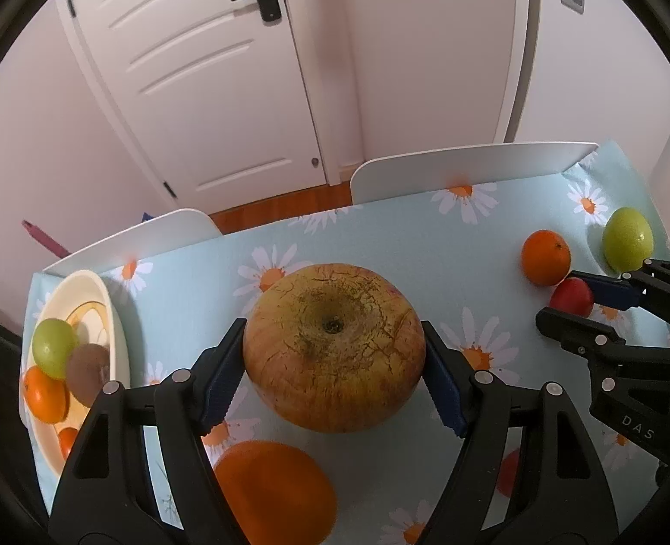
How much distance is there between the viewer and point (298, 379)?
0.076 m

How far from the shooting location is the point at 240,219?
4.026 ft

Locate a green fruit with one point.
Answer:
[52,348]

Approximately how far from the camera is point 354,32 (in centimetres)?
57.6

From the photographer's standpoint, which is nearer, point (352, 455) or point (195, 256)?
point (352, 455)

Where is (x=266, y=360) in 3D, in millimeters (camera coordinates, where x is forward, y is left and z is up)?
(81, 22, -29)

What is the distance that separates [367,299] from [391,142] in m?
0.679

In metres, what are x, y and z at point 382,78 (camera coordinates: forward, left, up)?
(0.530, -0.121, 0.482)

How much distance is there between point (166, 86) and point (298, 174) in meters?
0.730

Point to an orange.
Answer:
[44, 399]

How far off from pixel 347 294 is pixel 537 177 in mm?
215

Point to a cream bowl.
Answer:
(116,327)

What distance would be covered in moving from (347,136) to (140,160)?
942 mm

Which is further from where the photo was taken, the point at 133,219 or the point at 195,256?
the point at 133,219

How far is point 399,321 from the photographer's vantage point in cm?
8.9

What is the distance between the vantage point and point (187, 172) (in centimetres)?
101.3

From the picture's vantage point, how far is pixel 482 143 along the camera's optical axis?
25.5 cm

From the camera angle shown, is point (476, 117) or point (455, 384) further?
point (476, 117)

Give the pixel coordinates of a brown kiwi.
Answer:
[88, 370]

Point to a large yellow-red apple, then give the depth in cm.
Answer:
(333,348), 8.0 cm

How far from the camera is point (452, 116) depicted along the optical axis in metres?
0.302

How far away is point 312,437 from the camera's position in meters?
0.119
